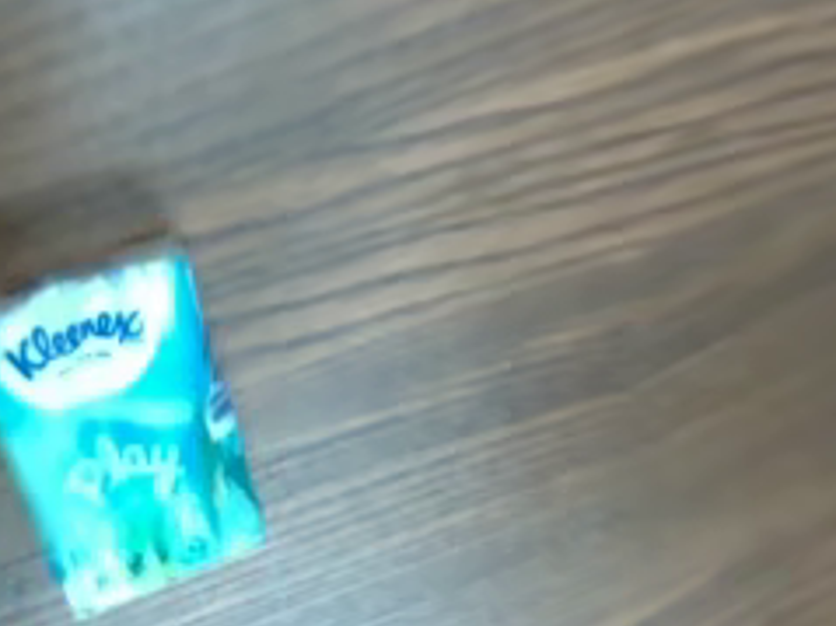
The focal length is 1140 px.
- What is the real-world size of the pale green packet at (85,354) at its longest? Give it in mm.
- 73 millimeters
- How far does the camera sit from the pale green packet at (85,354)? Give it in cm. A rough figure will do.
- 24 centimeters
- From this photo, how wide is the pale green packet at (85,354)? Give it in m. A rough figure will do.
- 0.05 meters
